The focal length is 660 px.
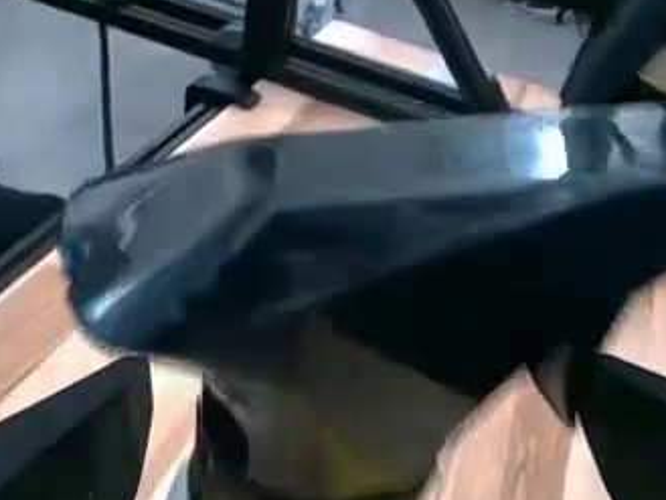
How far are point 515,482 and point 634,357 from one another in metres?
0.145

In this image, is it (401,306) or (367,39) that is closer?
(401,306)

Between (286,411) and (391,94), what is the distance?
56.1cm

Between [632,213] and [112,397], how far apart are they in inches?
2.64

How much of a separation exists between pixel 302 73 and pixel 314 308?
568mm

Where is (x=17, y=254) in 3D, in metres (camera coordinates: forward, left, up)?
(0.384, 0.187, -0.002)

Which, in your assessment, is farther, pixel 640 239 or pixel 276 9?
pixel 276 9

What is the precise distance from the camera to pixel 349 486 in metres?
0.093

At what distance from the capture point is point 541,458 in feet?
1.136

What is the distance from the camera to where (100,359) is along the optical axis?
339 mm

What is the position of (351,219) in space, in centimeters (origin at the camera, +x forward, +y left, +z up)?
(6.9, -0.2, 0.3)

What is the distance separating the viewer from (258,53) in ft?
1.993

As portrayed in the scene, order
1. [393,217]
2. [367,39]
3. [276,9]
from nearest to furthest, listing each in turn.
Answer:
[393,217] → [276,9] → [367,39]

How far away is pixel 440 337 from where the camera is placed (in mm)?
78

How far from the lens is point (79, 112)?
2.071 meters

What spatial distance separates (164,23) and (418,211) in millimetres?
640

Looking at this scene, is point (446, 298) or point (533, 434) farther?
point (533, 434)

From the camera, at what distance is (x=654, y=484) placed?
88mm

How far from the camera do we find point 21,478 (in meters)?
0.063

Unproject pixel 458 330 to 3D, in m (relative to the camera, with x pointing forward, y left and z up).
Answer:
(0.079, -0.015, -0.010)

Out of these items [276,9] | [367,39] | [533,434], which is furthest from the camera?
[367,39]

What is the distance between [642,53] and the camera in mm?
151

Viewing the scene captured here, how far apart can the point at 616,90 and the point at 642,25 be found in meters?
0.015
